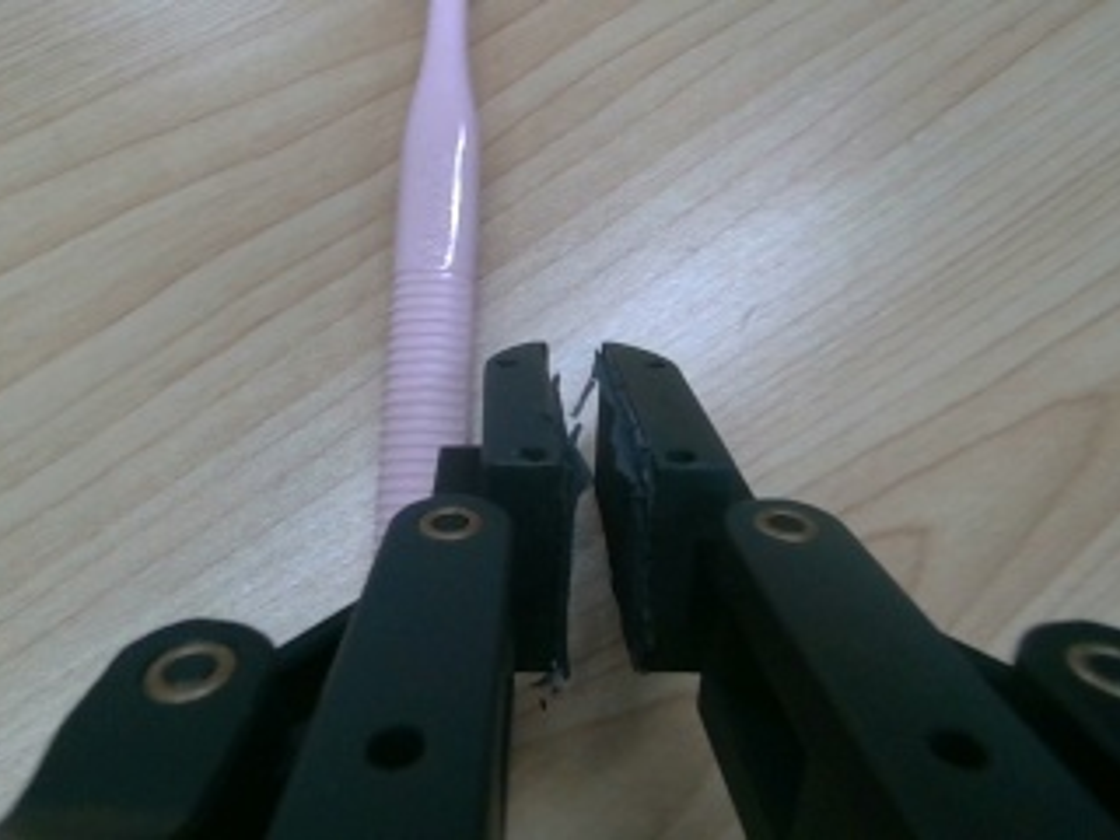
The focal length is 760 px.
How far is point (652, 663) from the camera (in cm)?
8.3
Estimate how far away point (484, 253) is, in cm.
13.0
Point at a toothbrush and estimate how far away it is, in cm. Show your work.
Pixel: (428, 355)
Edge pixels: (396, 266), (473, 270)
Span in pixels = √((473 - 396)² + (270 - 266)²) = 77 px
True span ≈ 1.2 cm
Distance = focal length · true span / span in pixels = 760 · 1.2 / 77 = 11.8 cm
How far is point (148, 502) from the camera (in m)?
0.113
